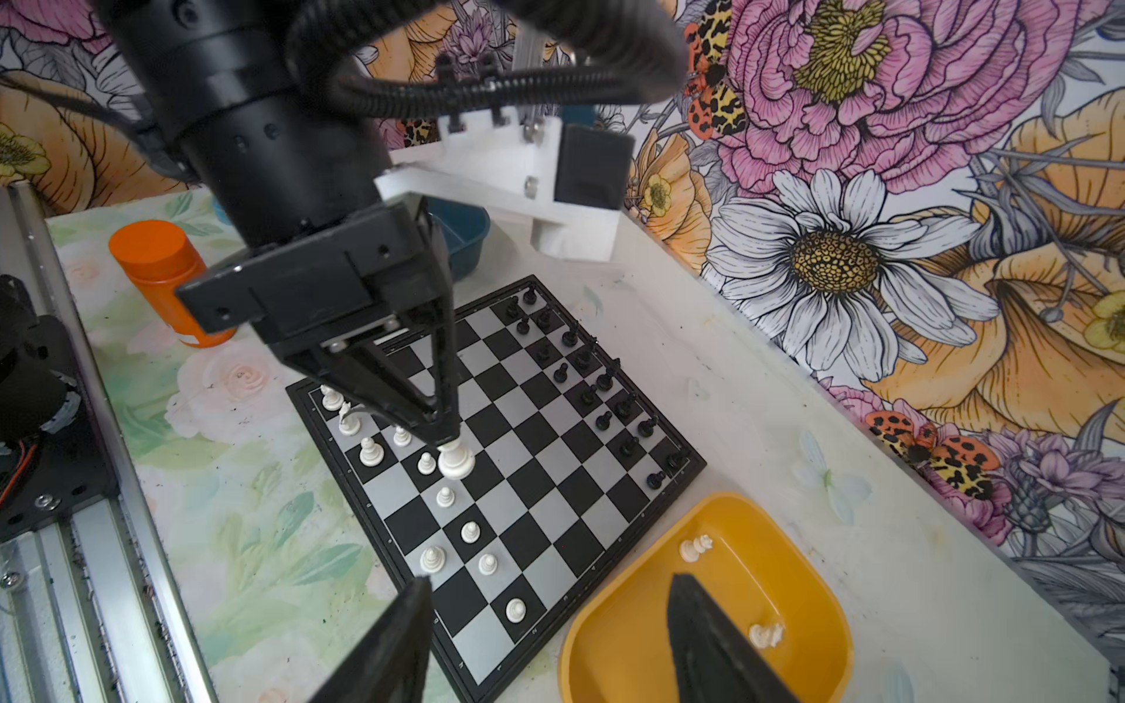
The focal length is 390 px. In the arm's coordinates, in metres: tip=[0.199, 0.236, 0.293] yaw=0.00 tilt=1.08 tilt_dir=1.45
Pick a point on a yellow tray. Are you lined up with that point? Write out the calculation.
Yellow tray: pixel (756, 574)
Going straight down, the gripper lands at: (474, 640)
Offset right in the image ≈ 0.279 m
Offset up in the image ≈ 0.051 m
Image right, in the arm's axes = (cos(yaw), sin(yaw)) = (cos(0.00), sin(0.00)) = (1.000, 0.000)
Image up, in the arm's axes = (-sin(yaw), cos(yaw)) = (0.000, 1.000)
Move = offset right * image right + offset up * image up = 0.279 * (1.000, 0.000) + 0.051 * (0.000, 1.000) = (0.279, 0.051) m
New position = tip + move = (0.199, 0.236) + (0.279, 0.051) = (0.478, 0.287) m
Length of the move = sqrt(0.279^2 + 0.051^2) = 0.284 m
Lined up (within 0.02 m)? 0.284 >= 0.02, so no
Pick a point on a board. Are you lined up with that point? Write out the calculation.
Board: pixel (560, 499)
Going straight down, the gripper lands at: (474, 640)
Offset right in the image ≈ 0.072 m
Offset up in the image ≈ 0.108 m
Image right, in the arm's axes = (cos(yaw), sin(yaw)) = (cos(0.00), sin(0.00)) = (1.000, 0.000)
Image up, in the arm's axes = (-sin(yaw), cos(yaw)) = (0.000, 1.000)
Move = offset right * image right + offset up * image up = 0.072 * (1.000, 0.000) + 0.108 * (0.000, 1.000) = (0.072, 0.108) m
New position = tip + move = (0.199, 0.236) + (0.072, 0.108) = (0.271, 0.344) m
Length of the move = sqrt(0.072^2 + 0.108^2) = 0.130 m
Lined up (within 0.02 m)? 0.130 >= 0.02, so no
